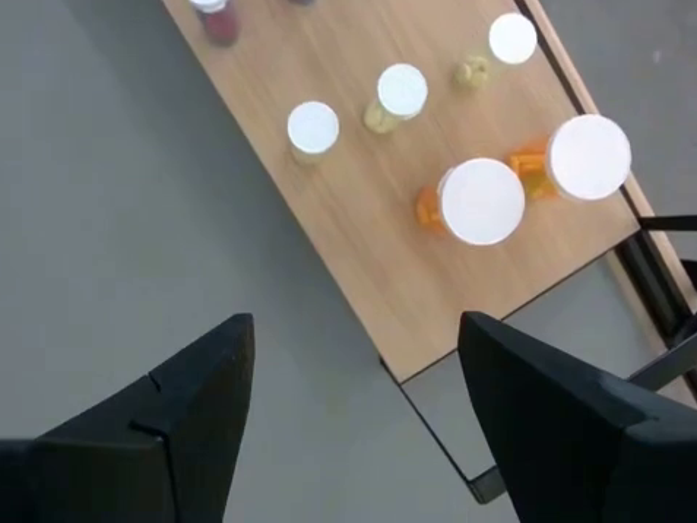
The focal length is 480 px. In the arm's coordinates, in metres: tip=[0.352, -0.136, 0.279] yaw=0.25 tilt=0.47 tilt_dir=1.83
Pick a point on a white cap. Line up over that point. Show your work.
White cap: at (591, 148)
Going straight down, the gripper lands at: (337, 320)
Error right in the picture: about 0.129 m
Error up in the picture: about 0.092 m
Picture right, in the arm's axes = (cos(yaw), sin(yaw)) = (cos(0.25), sin(0.25)) = (0.969, 0.247)
Picture up, in the arm's axes = (-sin(yaw), cos(yaw)) = (-0.247, 0.969)
Move = error right * picture right + error up * picture up = 0.129 * (0.969, 0.247) + 0.092 * (-0.247, 0.969) = (0.102, 0.121) m
New position = tip + move = (0.352, -0.136) + (0.102, 0.121) = (0.454, -0.015) m
Length of the move = sqrt(0.102^2 + 0.121^2) = 0.158 m
Lined up to begin with (within 0.02 m)? 0.158 >= 0.02, so no
